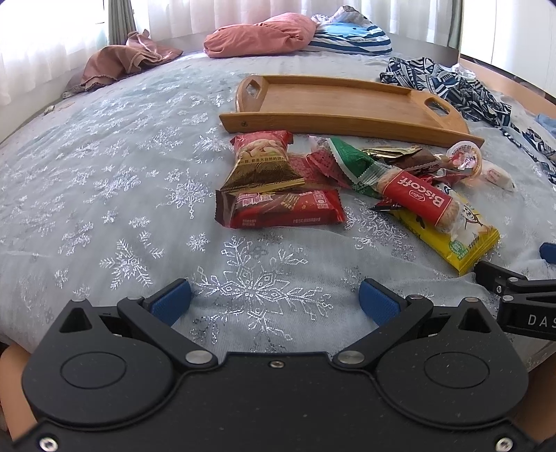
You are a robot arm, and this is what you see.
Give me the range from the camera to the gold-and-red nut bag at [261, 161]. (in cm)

The gold-and-red nut bag at [261, 161] sits about 19.9 cm away.

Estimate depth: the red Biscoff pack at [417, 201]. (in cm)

16.4 cm, roughly.

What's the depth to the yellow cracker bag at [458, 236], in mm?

It's 154 mm away.

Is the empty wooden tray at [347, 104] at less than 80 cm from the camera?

Yes.

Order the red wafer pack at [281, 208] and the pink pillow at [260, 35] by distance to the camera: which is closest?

Should be the red wafer pack.

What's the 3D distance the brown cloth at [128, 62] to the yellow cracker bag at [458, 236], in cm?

About 136.0 cm apart.

